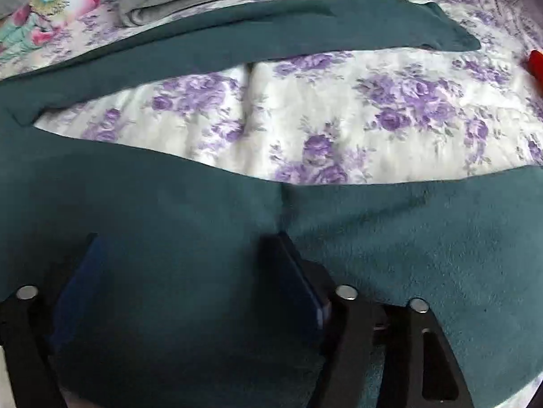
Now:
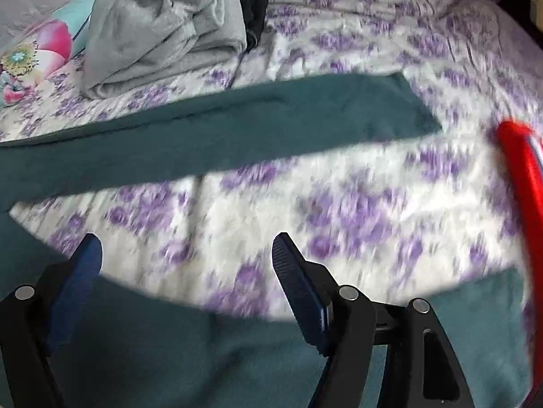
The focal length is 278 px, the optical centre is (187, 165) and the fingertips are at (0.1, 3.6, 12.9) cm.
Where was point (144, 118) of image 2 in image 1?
[187, 25]
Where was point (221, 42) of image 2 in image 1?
out of view
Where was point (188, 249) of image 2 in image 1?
[244, 127]
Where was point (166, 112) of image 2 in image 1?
[211, 17]
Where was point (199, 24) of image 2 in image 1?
out of view
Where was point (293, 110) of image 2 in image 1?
[339, 18]
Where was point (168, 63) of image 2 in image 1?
out of view
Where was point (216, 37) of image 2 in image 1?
out of view
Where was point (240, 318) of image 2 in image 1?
[319, 187]
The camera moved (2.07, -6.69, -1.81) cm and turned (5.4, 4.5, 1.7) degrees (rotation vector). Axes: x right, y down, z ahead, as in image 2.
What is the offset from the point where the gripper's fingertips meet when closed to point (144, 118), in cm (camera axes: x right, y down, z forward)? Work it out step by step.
In image 1: (187, 25)
Lens distortion: too large to triangulate
Depth by eye ≈ 28.3 cm
Right of the camera = (x - centre x) * depth / focal length = (144 - 187) * 28.3 / 278 = -4.4 cm
Down from the camera = (y - centre y) * depth / focal length = (118 - 165) * 28.3 / 278 = -4.8 cm
Offset = (right, down, depth) - fingertips = (-4.4, -4.8, 28.3) - (0.1, 3.6, 12.9) = (-4.5, -8.4, 15.4) cm
Between the fingers? no
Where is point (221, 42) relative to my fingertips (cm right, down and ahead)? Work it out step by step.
In image 1: out of view, so can't triangulate
Depth by eye ≈ 31.6 cm
Right of the camera ≈ 4.1 cm
Down from the camera ≈ -15.1 cm
Offset = (right, down, depth) - fingertips = (4.1, -15.1, 31.6) - (0.1, 3.6, 12.9) = (4.0, -18.7, 18.7) cm
Between the fingers? no
